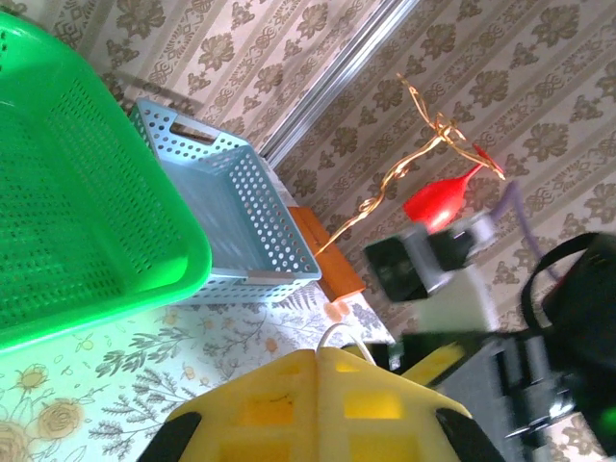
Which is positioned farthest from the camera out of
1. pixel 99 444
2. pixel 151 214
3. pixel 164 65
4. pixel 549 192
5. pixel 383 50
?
pixel 383 50

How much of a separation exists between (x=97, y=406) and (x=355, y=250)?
23.85 inches

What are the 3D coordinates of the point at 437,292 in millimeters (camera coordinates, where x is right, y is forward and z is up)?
(70, 207, -34)

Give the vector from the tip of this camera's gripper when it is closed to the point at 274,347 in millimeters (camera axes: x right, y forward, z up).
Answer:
(-50, 395, -117)

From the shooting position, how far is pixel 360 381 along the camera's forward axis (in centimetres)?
7.4

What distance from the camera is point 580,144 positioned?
619 mm

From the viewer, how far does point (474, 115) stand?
70.1cm

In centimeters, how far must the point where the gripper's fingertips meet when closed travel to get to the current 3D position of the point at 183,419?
3.9

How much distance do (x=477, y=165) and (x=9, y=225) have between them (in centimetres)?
66.7

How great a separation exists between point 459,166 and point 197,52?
1.673 feet

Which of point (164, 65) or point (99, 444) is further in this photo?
point (164, 65)

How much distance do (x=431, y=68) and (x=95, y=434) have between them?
30.44 inches

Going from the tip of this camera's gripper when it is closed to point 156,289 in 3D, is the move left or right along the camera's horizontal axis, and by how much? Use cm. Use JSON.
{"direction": "left", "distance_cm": 12.6}

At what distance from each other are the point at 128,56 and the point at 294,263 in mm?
388

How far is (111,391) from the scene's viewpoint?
0.319m

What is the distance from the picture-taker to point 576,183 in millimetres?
624

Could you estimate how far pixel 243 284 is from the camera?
1.448 feet

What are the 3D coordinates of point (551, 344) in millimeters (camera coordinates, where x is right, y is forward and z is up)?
(142, 218, -66)

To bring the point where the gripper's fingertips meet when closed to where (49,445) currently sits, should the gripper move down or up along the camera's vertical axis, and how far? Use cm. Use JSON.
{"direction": "down", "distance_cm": 12.0}

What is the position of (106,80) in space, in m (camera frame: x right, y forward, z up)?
(-0.305, 0.552, 0.225)

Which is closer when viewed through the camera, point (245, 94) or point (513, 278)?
point (513, 278)

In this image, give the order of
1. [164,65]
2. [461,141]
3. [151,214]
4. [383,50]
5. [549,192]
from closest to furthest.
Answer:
[151,214], [164,65], [549,192], [461,141], [383,50]

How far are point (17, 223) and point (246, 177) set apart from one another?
0.345 meters

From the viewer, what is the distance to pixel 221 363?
41.7cm

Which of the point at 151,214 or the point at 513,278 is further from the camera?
the point at 513,278

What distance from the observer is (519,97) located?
26.10 inches

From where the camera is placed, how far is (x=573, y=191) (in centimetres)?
62.6
